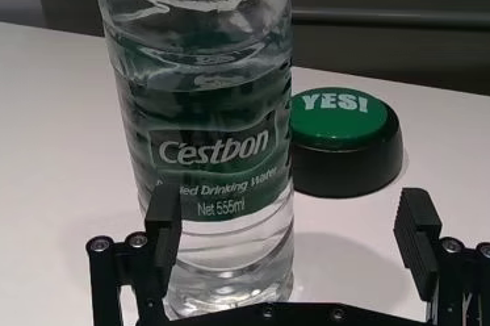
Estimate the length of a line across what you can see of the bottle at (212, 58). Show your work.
True span ~ 5.9 cm
Opposite edges: (114, 69), (290, 51)
Span in the image = sqrt((290 - 114)**2 + (69 - 51)**2) = 177 px
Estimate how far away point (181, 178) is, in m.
0.180
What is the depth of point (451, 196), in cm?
29.9
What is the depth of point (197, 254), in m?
0.202
